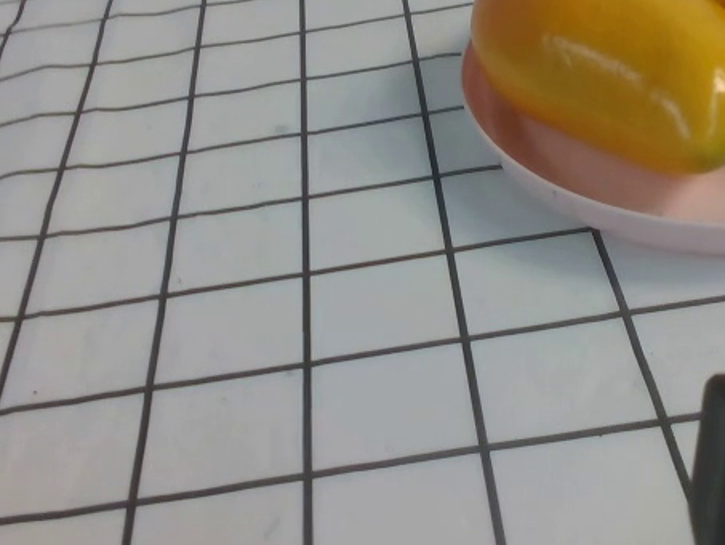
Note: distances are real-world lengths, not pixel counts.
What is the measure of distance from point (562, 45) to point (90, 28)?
0.865ft

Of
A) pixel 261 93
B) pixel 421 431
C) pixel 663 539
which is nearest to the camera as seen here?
pixel 663 539

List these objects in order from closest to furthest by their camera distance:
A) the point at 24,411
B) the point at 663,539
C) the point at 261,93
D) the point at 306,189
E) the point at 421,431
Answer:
the point at 663,539
the point at 421,431
the point at 24,411
the point at 306,189
the point at 261,93

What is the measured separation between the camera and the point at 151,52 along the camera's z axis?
444mm

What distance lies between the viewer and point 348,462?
0.261 metres

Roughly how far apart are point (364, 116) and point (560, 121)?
3.63 inches

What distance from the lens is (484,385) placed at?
27.0 centimetres

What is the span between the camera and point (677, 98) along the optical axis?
27.7 cm

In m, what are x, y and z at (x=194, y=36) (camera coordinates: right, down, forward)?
(-0.077, -0.109, 0.448)

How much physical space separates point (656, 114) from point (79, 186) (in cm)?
21.8

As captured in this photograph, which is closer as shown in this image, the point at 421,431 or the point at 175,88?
the point at 421,431

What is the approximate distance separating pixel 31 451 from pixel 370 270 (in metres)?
0.114

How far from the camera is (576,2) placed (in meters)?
0.300

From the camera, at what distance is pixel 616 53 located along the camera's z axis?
0.288 metres

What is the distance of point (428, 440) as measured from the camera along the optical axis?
261 millimetres

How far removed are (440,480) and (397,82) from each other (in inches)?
7.52

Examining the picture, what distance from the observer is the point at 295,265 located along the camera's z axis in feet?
1.055

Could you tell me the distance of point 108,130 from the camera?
0.402 meters

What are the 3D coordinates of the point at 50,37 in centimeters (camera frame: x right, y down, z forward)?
(-14.9, -11.3, 47.1)

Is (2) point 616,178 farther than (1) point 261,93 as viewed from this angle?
No

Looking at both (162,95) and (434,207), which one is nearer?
(434,207)

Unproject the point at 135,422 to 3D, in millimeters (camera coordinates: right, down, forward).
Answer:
(-66, 43, 285)

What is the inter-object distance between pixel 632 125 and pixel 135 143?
0.201 metres
